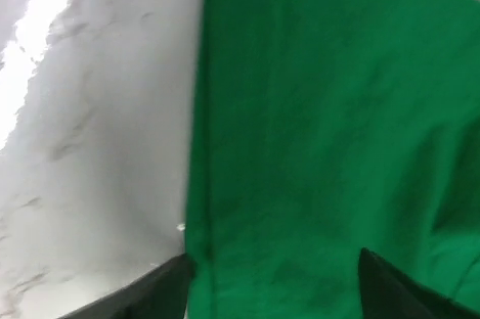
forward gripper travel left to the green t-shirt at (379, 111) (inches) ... 1.5
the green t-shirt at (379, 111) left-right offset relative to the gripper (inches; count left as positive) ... -1.5
